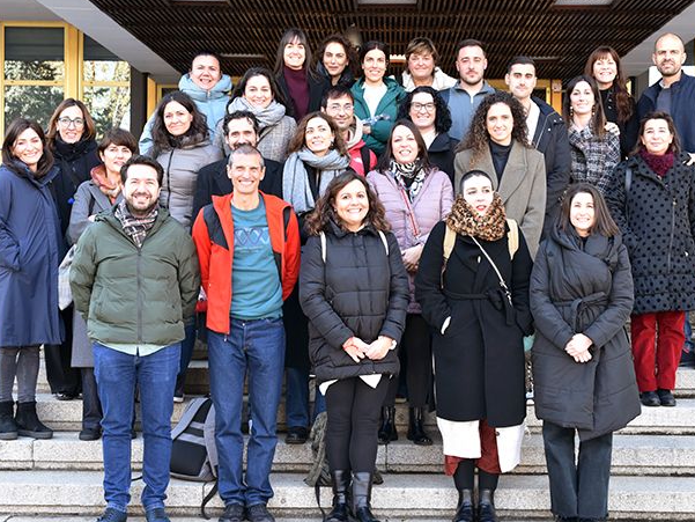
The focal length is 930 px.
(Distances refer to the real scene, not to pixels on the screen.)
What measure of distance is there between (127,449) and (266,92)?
215 cm

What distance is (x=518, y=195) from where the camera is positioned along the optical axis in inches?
203

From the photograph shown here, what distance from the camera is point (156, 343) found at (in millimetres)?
4587

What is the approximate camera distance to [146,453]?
4703mm

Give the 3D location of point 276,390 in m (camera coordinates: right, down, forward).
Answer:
(-0.37, 0.67, 4.82)

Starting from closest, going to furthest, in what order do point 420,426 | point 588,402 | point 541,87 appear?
point 588,402 → point 420,426 → point 541,87

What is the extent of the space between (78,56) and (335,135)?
13.3 meters

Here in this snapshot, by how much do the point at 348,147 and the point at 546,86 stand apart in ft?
40.7

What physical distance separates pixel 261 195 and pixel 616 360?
6.57 ft

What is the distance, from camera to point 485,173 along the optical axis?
487 centimetres

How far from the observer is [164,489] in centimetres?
471

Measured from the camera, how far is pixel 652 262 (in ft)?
17.4

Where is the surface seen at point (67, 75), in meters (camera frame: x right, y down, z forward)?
(-5.14, -3.40, 17.13)

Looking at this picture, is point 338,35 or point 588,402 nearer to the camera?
point 588,402

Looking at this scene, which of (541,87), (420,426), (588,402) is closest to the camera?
(588,402)

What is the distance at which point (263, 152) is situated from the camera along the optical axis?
545 centimetres

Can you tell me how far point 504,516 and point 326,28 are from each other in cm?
1011

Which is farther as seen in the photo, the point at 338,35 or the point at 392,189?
the point at 338,35

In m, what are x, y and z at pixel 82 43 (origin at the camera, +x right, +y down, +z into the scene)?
(-4.85, -3.99, 17.10)

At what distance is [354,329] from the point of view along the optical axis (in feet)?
15.2

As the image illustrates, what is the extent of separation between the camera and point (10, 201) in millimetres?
5278

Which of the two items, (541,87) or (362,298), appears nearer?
(362,298)

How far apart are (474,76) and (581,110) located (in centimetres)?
69
